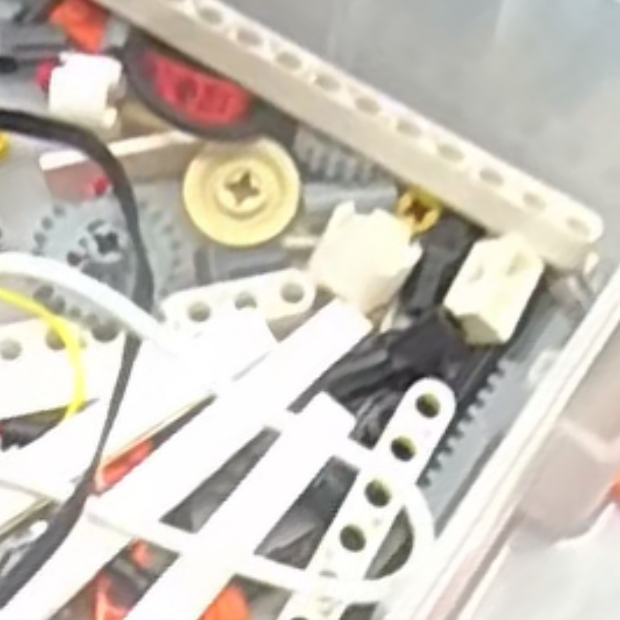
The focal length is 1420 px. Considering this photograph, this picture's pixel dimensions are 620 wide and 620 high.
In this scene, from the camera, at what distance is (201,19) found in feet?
0.805

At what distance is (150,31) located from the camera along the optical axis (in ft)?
0.817

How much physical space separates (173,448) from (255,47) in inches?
2.81

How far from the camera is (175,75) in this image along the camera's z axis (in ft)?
0.822

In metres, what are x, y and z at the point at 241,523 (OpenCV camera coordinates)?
(-0.011, 0.033, 0.219)

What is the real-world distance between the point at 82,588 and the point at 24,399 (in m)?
0.033

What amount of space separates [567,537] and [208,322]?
6.8cm

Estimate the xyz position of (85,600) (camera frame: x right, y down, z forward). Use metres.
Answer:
(-0.035, 0.045, 0.218)

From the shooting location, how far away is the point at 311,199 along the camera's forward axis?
244 millimetres

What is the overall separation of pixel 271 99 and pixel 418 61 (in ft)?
0.085

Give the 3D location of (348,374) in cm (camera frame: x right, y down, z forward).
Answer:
(0.6, 1.0, 23.3)

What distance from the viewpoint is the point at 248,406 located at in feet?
0.742

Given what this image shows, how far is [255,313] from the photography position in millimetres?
235

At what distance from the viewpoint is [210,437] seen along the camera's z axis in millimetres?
223

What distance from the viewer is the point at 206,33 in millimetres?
246

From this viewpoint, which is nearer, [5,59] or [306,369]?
[306,369]

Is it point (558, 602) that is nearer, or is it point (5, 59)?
point (558, 602)

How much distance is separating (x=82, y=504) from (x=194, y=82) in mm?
82

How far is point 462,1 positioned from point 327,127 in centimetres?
3.1

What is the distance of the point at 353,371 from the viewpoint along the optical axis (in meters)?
0.233
